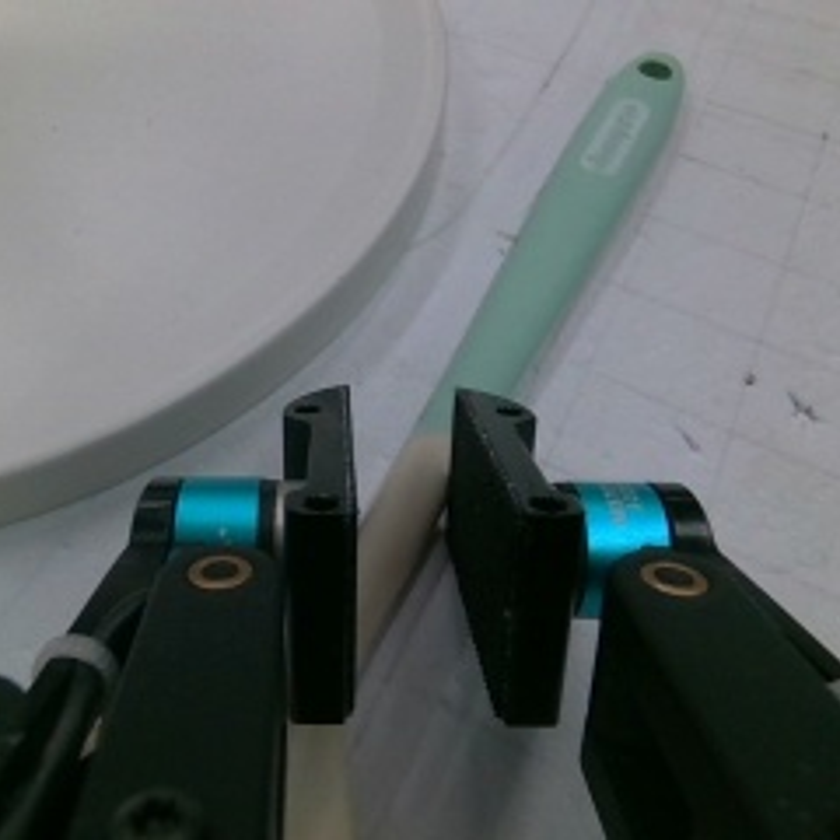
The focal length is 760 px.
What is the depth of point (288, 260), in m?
0.123
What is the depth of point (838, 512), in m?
0.112
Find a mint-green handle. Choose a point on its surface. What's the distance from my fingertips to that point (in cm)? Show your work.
Where the fingertips would meet: at (394, 470), depth ≈ 11.4 cm
Mint-green handle: at (579, 211), depth ≈ 13.7 cm
Forward = object depth − fingertip depth = 13.7 − 11.4 = 2.3 cm
Right of the fingertips ≈ 3.6 cm
Down from the fingertips ≈ -4.5 cm
Straight-line distance = √(forward² + right² + down²) = √(2.3² + 3.6² + (-4.5)²) = 6.2 cm
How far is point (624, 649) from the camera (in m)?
0.064
